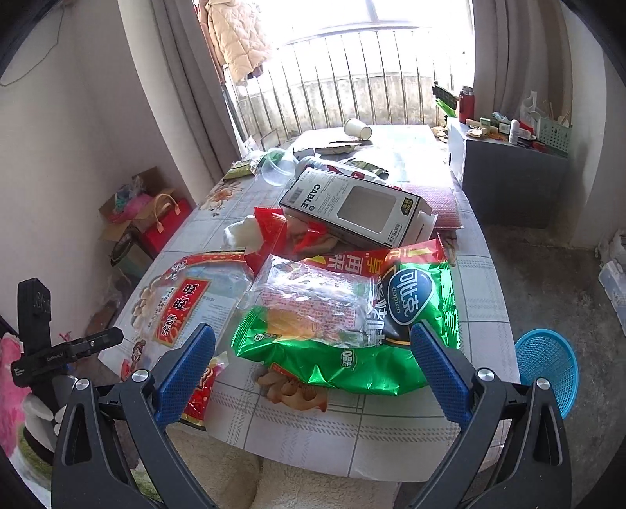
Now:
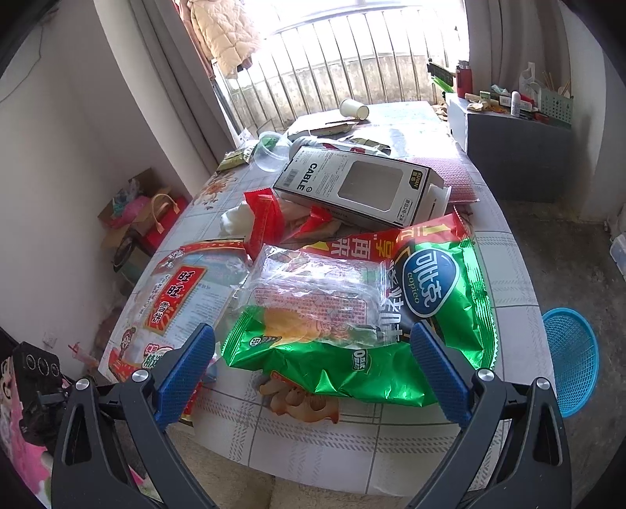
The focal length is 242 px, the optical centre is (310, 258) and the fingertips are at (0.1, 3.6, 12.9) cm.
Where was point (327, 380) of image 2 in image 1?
[319, 373]
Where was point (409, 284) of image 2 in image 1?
[393, 297]
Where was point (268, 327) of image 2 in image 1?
[271, 326]
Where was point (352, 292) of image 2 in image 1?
[344, 301]
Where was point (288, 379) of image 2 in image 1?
[285, 371]
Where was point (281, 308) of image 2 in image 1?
[283, 310]
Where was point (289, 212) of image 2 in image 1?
[292, 227]
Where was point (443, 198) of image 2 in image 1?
[429, 224]
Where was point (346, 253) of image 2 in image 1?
[341, 268]
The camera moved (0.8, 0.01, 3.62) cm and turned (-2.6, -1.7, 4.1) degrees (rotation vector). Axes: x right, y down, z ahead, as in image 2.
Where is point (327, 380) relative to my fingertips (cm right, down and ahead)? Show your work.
Match in image 1: (319, 373)
Lens distortion: small
Corrected for the turn = (319, 373) rotated by (2.6, 1.7, -4.1) degrees = (334, 359)
Shift in y = 359 - 380 = -21 px
Pixels from centre = 359 - 258 = 101 px
Depth = (focal length * move down - pixels from centre * move ahead) / shift = (242 * 0.01 - 101 * 3.62) / (-21) = (2.42 - 365.62) / (-21) = -363.2 / (-21) = 17.3 cm
Right of the camera ≈ 1.4 cm
Down from the camera ≈ 9.6 cm
Offset = (right, down, depth) - fingertips = (1.4, 9.6, 17.3) - (0.1, 3.6, 12.9) = (1.3, 6.0, 4.4) cm
Would closing now pinch that exact spot? no
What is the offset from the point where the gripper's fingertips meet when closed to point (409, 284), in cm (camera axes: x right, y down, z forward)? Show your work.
Match in image 1: (393, 297)
Lens distortion: small
Corrected for the turn = (393, 297) rotated by (2.6, 1.7, -4.1) degrees = (403, 280)
Shift in x = 403 - 409 = -6 px, too small to triangulate
Depth ≈ 18.5 cm
Right of the camera ≈ 8.1 cm
Down from the camera ≈ 2.1 cm
Offset = (right, down, depth) - fingertips = (8.1, 2.1, 18.5) - (0.1, 3.6, 12.9) = (8.0, -1.5, 5.6) cm
Would closing now pinch that exact spot? no
